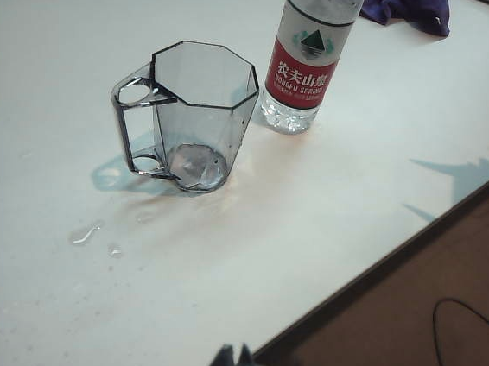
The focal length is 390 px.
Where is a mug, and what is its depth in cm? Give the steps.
Location: (201, 96)
Edge pixels: (155, 177), (202, 43)
Size in the image = sqrt((202 - 155)^2 + (177 - 43)^2) = 142 px
True size ≈ 11.7 cm
Distance = focal length * true size / size in the image = 390 * 11.7 / 142 = 32.1 cm
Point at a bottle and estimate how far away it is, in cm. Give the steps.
Location: (316, 22)
Edge pixels: (275, 44), (333, 69)
Size in the image = sqrt((333 - 275)^2 + (69 - 44)^2) = 63 px
True size ≈ 5.9 cm
Distance = focal length * true size / size in the image = 390 * 5.9 / 63 = 36.5 cm
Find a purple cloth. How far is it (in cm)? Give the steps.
Location: (428, 11)
Edge pixels: (363, 16), (448, 16)
Size in the image = 448 - 363 = 85 px
True size ≈ 13.8 cm
Distance = focal length * true size / size in the image = 390 * 13.8 / 85 = 63.3 cm
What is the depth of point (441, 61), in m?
0.618
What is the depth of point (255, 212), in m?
0.355
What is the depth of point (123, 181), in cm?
34.3
